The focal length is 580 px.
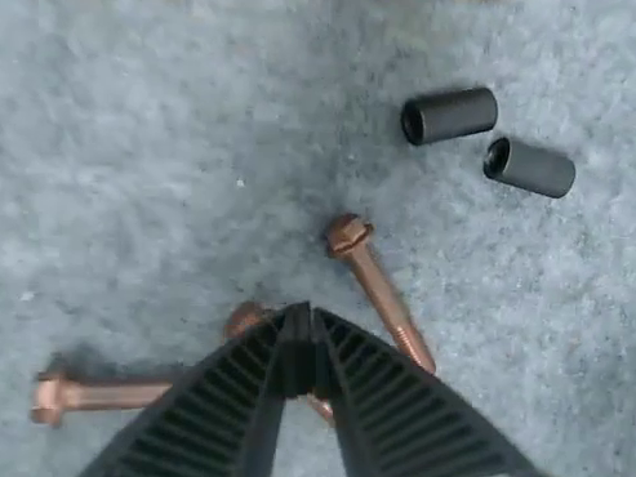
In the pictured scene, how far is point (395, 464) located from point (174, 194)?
5.72 inches

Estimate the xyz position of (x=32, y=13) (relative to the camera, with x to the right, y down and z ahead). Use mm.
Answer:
(-93, -73, 193)

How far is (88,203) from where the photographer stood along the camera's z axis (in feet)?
0.657

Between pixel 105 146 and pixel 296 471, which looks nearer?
pixel 105 146

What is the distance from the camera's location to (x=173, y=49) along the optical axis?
20.6 centimetres

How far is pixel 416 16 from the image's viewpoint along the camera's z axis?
0.766ft

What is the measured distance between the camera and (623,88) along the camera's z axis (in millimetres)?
266

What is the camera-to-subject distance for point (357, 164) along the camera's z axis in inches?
8.98

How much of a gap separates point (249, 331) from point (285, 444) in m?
0.122

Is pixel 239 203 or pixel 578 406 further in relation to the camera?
pixel 578 406

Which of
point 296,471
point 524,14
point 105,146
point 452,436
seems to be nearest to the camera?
point 452,436

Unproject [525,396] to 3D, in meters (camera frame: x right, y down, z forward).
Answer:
(0.092, 0.070, 0.258)

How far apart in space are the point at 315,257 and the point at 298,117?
0.054 m

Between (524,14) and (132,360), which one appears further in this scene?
(524,14)

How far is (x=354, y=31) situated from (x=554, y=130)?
0.333ft

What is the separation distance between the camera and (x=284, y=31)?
0.714ft

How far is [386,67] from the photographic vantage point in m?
0.230

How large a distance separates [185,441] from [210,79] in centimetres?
14.9

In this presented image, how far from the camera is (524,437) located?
25.9 centimetres

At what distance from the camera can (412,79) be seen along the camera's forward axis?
23.4cm

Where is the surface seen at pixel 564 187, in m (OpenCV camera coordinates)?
(0.103, -0.021, 0.240)

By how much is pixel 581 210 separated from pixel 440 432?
20.3 centimetres

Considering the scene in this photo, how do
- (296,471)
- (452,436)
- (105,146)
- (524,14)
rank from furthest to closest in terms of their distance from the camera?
(524,14)
(296,471)
(105,146)
(452,436)
